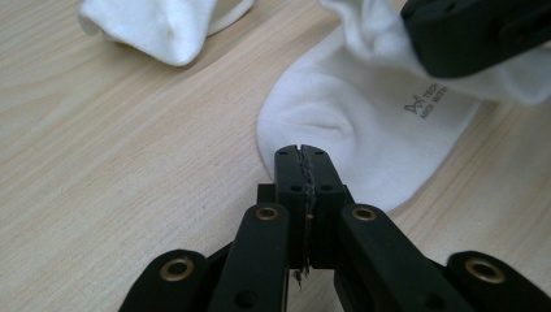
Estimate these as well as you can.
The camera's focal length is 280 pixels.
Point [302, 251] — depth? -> 3.0 in, roughly.
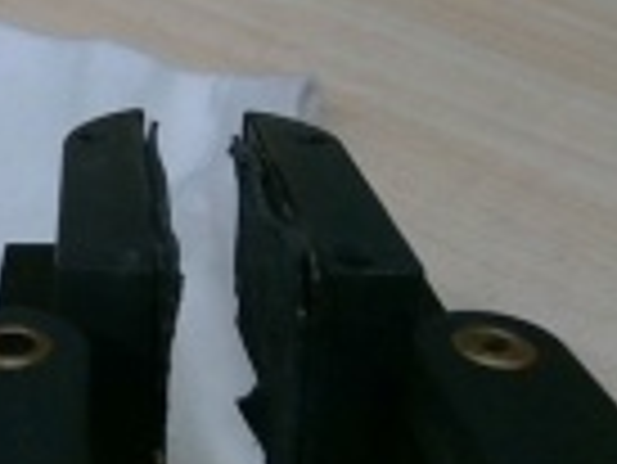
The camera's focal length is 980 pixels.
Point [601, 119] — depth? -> 7.2 in, roughly.
